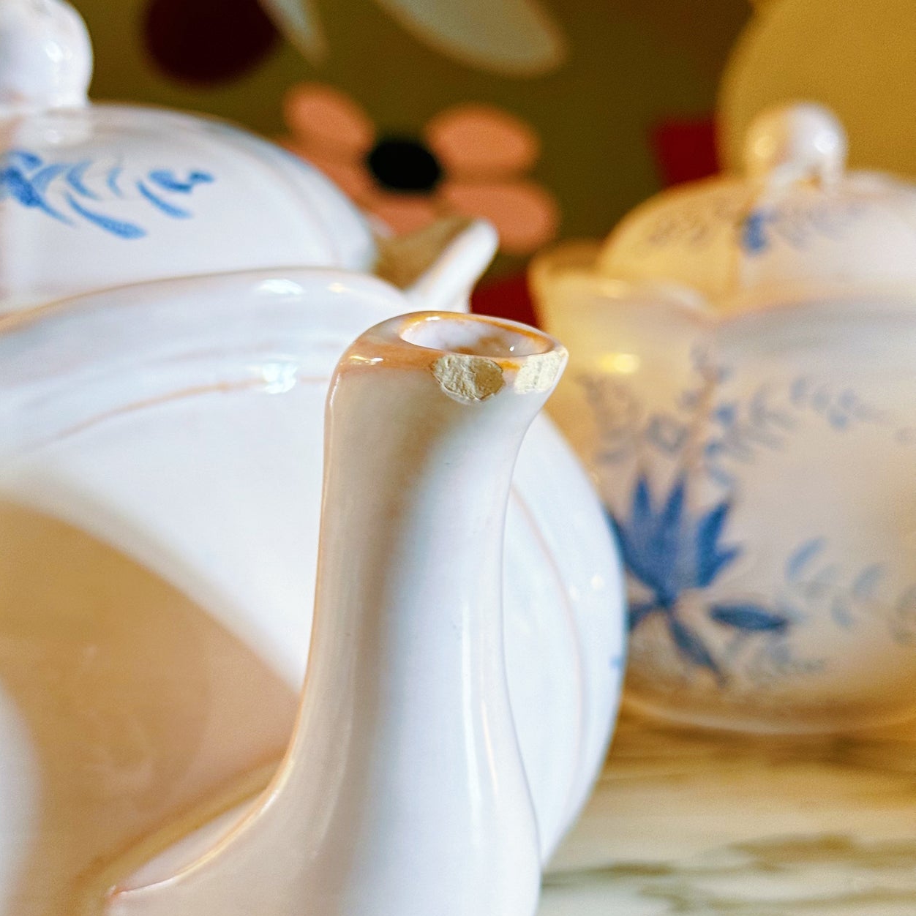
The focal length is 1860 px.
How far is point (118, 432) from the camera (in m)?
0.224
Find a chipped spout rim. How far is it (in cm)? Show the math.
Pixel: (464, 353)
Edge pixels: (355, 342), (565, 363)
Apparent size = sqrt((565 - 355)**2 + (363 - 342)**2) = 211 px
Actual size ~ 2.3 cm
Depth = focal length * actual size / apparent size = 1860 * 2.3 / 211 = 20.3 cm
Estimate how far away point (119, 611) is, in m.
0.220
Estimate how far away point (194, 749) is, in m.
0.220
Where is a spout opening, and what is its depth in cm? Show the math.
Pixel: (475, 337)
Edge pixels: (402, 329), (555, 346)
Apparent size = sqrt((555 - 402)**2 + (346 - 329)**2) = 154 px
Actual size ~ 1.7 cm
Depth = focal length * actual size / apparent size = 1860 * 1.7 / 154 = 20.5 cm
